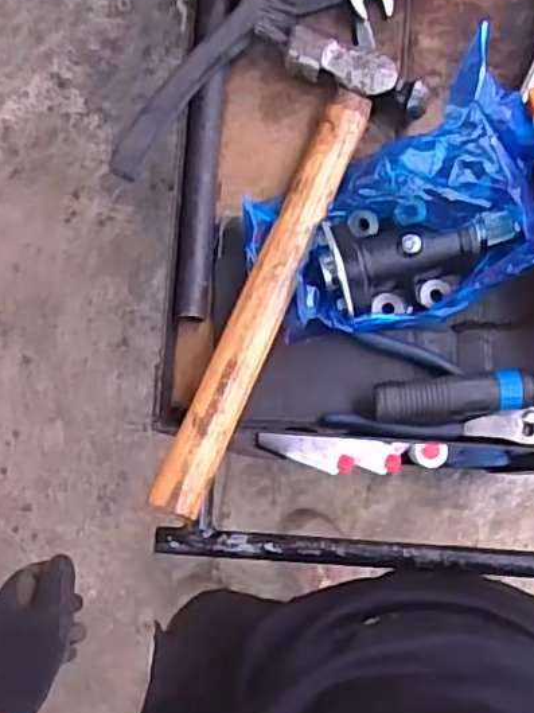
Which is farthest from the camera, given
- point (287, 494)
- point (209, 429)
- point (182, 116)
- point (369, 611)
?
point (287, 494)

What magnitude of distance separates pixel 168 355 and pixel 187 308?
0.039 meters

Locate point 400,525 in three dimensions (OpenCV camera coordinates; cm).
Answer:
(24.3, 30.9, 140.7)

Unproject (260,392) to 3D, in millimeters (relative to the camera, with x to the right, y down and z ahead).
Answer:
(-5, 29, 631)

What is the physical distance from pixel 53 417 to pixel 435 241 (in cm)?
103.0

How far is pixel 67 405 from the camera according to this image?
1.467 m

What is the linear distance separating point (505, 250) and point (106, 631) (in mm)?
1087

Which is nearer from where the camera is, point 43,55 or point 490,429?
point 490,429

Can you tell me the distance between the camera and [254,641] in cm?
52.6

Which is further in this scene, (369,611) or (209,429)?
(209,429)

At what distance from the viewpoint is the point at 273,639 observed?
1.692 feet

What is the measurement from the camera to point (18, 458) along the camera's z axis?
4.770 ft

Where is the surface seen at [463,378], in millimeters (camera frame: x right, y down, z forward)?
(150, 17, 594)

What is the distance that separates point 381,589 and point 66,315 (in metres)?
1.080

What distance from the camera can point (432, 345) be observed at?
62.3 cm

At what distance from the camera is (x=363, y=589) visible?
0.546 m

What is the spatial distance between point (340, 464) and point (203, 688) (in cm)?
76.5

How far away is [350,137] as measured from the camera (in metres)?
0.627

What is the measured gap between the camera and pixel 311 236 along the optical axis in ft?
1.990

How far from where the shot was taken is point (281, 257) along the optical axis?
0.600 m

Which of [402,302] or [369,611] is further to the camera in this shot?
[402,302]

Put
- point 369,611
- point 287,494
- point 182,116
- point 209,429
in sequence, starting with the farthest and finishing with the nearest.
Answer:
point 287,494 > point 182,116 > point 209,429 > point 369,611

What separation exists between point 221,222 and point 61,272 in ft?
3.031
